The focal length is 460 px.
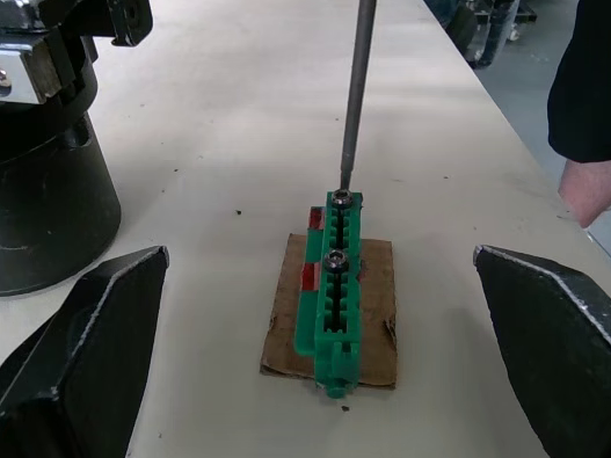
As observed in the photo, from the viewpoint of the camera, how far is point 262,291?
10.9 centimetres

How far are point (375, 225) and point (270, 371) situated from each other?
0.051 meters

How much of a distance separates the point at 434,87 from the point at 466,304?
4.30 inches

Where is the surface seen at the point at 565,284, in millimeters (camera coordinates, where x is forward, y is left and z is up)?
(72, -40, -9)

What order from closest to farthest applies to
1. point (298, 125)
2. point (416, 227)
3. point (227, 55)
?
point (416, 227), point (298, 125), point (227, 55)

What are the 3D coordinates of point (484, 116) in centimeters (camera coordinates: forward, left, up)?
(17.0, -6.5, 4.1)

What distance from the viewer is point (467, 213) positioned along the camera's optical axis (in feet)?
0.429

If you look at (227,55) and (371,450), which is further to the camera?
(227,55)

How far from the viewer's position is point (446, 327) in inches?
4.04

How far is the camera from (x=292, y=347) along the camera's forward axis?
0.097 meters

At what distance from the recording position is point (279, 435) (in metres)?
0.085

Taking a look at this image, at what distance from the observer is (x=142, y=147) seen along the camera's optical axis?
6.01 inches

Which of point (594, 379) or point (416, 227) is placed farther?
point (416, 227)

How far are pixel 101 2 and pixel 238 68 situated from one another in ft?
0.384

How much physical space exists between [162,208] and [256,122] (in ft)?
0.173

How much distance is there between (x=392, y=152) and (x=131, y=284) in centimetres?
10.0

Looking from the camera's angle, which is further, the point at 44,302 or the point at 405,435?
the point at 44,302

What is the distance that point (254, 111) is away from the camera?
0.171m

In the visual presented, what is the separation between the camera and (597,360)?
2.50 inches

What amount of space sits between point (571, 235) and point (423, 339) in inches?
2.20

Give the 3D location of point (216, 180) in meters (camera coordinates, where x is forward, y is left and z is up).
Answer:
(0.140, 0.027, 0.015)

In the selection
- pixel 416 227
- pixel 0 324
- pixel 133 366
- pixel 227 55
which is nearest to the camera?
pixel 133 366

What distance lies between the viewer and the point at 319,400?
0.295ft
